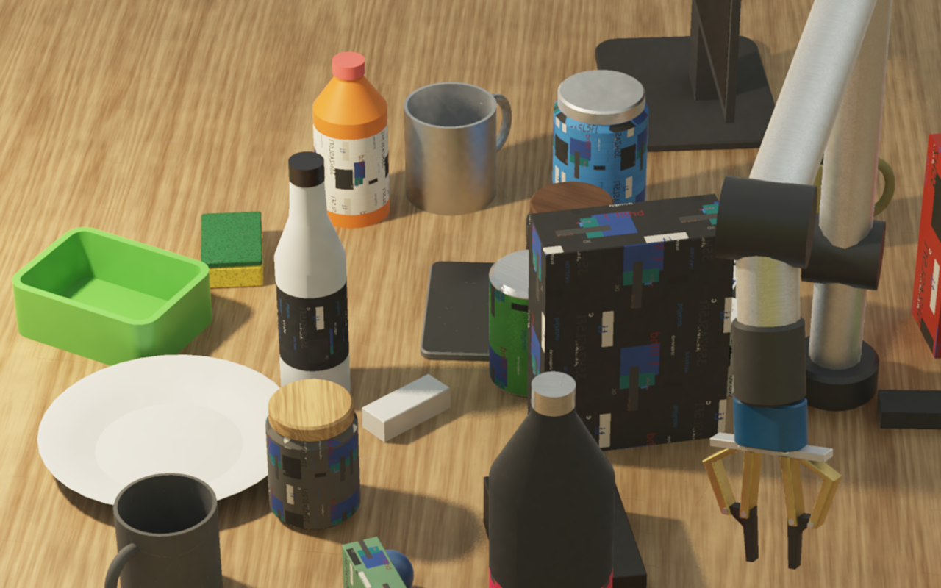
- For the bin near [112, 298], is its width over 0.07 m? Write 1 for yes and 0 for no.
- 1
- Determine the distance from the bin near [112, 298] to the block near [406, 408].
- About 0.34 m.
